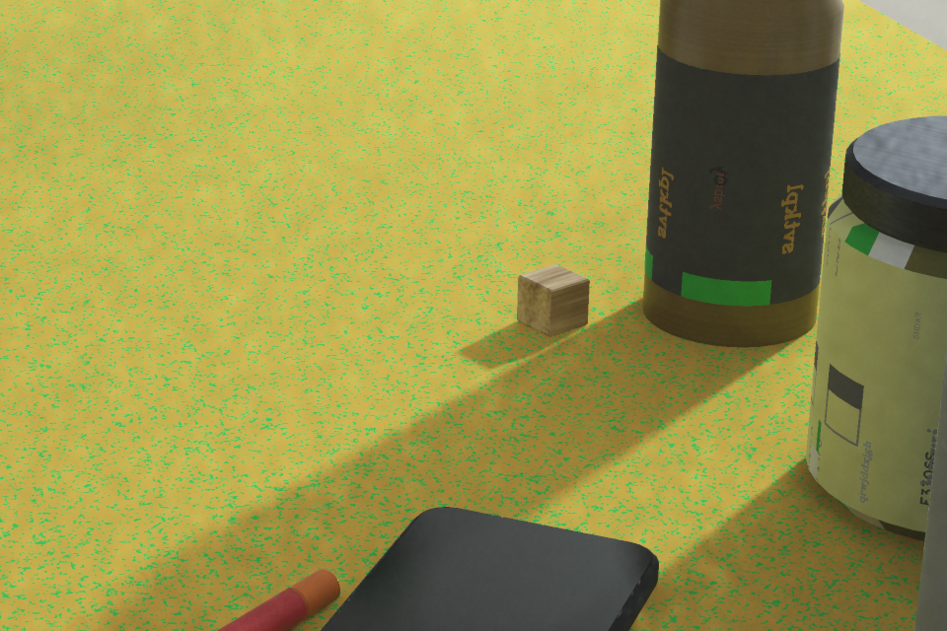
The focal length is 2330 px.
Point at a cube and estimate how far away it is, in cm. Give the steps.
Pixel: (552, 300)
Edges: (518, 299), (588, 302)
Size in pixels = √((588 - 518)² + (302 - 299)²) = 70 px
True size ≈ 2.3 cm
Distance = focal length × true size / size in pixels = 2330 × 2.3 / 70 = 76.6 cm
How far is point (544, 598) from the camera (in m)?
0.602
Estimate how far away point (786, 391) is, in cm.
74.0
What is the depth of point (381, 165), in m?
0.925
